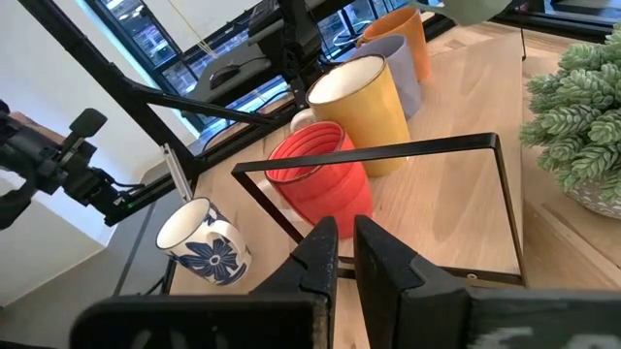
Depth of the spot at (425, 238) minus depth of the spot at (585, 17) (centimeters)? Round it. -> -17 cm
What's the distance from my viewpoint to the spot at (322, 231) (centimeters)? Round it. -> 9 cm
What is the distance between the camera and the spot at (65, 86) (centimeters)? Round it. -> 277 cm
